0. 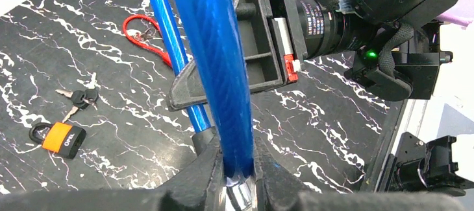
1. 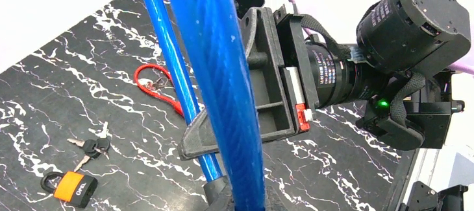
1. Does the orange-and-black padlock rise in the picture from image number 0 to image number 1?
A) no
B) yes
A
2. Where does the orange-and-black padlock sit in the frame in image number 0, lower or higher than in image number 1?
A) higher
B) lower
A
